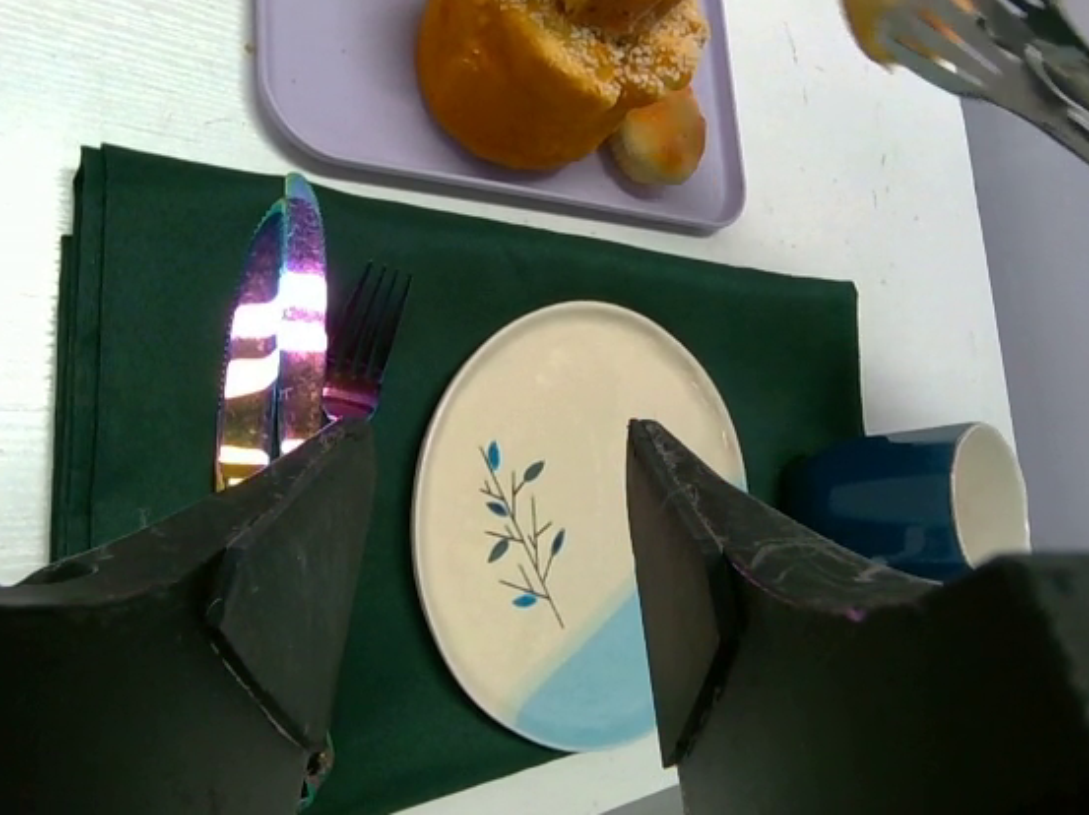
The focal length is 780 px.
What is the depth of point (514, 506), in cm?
34.8
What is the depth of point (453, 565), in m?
0.325
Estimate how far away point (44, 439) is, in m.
0.260
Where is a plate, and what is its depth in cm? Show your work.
Pixel: (579, 443)
Endpoints: (489, 715), (640, 315)
Size in the image = sqrt((640 - 489)^2 + (715 - 315)^2) = 428 px
Real size: about 20.3 cm
Depth = focal length * real size / size in the image = 780 * 20.3 / 428 = 37.0 cm
